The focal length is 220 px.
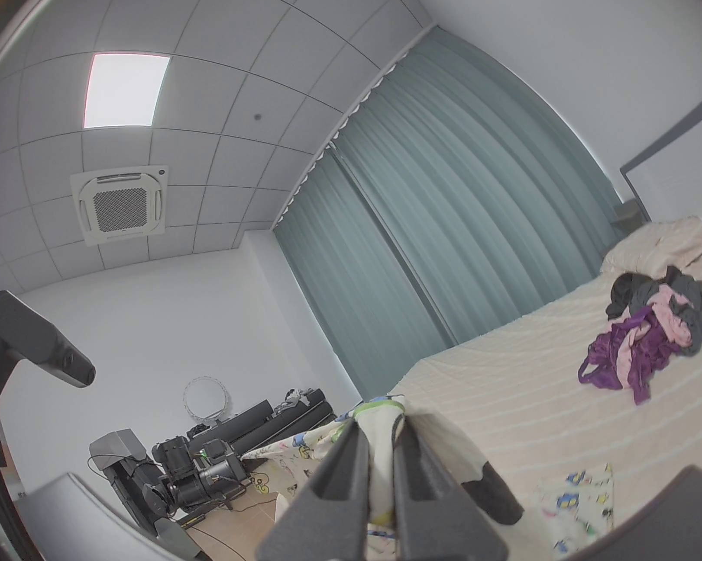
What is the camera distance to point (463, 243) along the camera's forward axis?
5.443 feet

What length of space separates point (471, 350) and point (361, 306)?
1.380m

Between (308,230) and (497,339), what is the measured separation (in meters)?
2.444

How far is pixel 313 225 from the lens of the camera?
109.65 inches

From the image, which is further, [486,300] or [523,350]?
[486,300]

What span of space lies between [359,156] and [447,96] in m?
1.031

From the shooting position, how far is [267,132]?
1954mm

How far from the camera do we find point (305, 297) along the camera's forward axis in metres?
3.109

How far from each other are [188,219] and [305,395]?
2493mm

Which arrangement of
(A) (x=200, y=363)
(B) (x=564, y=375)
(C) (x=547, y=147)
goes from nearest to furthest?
(B) (x=564, y=375) < (C) (x=547, y=147) < (A) (x=200, y=363)

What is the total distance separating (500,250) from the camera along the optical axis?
4.830 ft

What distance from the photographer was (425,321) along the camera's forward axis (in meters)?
1.974

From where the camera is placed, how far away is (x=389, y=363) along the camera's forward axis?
232.3 centimetres

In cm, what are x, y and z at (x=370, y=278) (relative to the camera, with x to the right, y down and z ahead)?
(20.1, -1.9, 232.3)

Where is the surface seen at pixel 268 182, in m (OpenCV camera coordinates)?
(-1.008, -1.193, 2.569)

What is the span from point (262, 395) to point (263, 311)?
3.704 feet

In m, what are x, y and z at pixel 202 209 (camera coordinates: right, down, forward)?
(-1.741, -0.843, 2.342)

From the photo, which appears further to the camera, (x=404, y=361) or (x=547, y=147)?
(x=404, y=361)

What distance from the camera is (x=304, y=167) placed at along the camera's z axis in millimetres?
2656

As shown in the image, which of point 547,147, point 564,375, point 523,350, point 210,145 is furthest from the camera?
point 210,145

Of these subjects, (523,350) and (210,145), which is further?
(210,145)

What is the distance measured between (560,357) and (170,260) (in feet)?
12.655

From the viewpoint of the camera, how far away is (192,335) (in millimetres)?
2367
